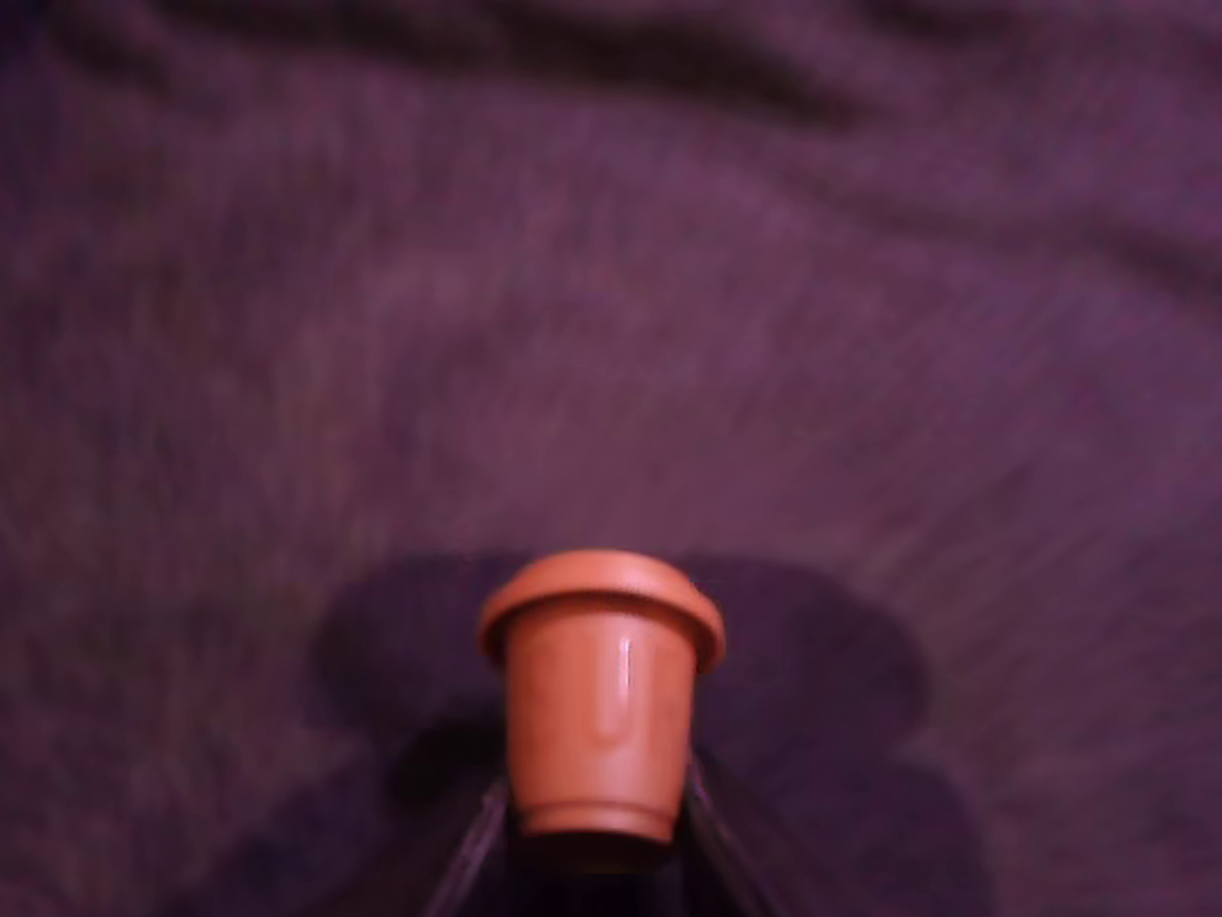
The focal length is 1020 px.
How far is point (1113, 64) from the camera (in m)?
0.27
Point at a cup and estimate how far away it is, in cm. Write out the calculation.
Location: (601, 638)
Opposite edges: (591, 832), (606, 551)
Apparent span = √((606 - 591)² + (832 - 551)²) = 281 px
Real span ≈ 3.2 cm
Depth = focal length × real span / apparent span = 1020 × 3.2 / 281 = 11.6 cm
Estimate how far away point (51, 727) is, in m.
0.13
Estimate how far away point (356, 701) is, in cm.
14.3
